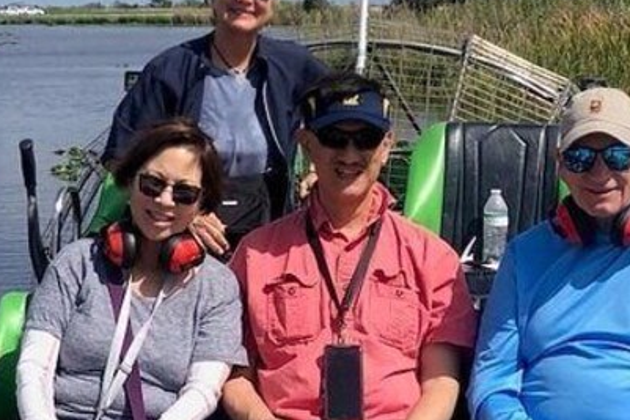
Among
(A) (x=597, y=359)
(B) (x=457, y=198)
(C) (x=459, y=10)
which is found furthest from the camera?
(C) (x=459, y=10)

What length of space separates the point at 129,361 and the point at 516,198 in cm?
305

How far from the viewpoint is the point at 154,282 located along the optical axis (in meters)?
4.29

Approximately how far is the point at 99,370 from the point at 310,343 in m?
0.61

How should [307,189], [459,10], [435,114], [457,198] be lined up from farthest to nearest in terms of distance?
1. [459,10]
2. [435,114]
3. [457,198]
4. [307,189]

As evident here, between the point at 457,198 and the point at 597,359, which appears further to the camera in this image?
the point at 457,198

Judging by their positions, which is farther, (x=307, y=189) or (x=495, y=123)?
(x=495, y=123)

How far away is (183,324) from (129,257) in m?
0.25

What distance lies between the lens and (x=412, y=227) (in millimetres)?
4340

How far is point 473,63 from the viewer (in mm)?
10356

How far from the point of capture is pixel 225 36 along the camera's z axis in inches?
209

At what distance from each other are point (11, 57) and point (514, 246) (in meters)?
53.7

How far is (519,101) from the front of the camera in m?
10.7

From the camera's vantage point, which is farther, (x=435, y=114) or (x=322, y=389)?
(x=435, y=114)

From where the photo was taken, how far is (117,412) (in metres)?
4.18

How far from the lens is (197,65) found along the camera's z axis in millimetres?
5415

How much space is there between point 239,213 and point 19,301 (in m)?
1.01

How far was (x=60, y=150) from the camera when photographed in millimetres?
19487

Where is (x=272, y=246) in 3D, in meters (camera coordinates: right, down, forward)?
(-0.12, 0.11, 4.34)

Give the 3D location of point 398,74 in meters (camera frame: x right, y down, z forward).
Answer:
(0.67, -1.09, 11.84)

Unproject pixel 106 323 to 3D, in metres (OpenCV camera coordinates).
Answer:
(-0.60, 0.32, 4.21)

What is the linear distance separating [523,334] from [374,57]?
292 inches

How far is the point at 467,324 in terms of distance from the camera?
4.27 metres
